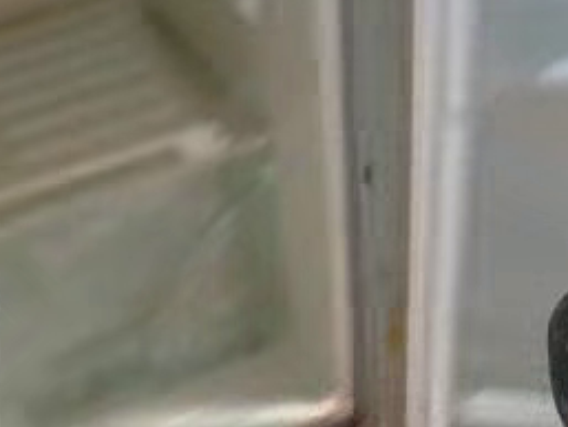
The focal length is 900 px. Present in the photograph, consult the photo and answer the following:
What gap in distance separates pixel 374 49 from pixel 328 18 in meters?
0.045

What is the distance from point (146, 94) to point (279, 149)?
0.108 m

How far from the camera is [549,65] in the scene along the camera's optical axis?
408 millimetres

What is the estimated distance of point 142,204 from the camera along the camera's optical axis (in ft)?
2.113

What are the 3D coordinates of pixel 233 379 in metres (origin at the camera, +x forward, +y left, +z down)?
(0.767, 0.044, 0.143)

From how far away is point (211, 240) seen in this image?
2.284ft

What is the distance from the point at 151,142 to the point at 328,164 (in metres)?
0.125

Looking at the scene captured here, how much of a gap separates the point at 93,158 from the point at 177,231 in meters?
0.095

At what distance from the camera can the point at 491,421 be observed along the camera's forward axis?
549 millimetres

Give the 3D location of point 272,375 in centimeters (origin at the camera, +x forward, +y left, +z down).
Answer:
(76.9, 1.0, 13.9)

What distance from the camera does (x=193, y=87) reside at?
675 millimetres

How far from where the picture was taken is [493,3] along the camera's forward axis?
1.319 ft

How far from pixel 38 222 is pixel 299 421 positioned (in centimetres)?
27.7

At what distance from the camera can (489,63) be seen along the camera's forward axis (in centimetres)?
40.7

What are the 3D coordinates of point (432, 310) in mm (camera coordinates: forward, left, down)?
(497, -80, 54)

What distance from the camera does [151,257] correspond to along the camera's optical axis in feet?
2.227

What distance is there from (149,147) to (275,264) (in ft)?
0.567

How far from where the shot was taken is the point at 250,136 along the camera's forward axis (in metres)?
0.653
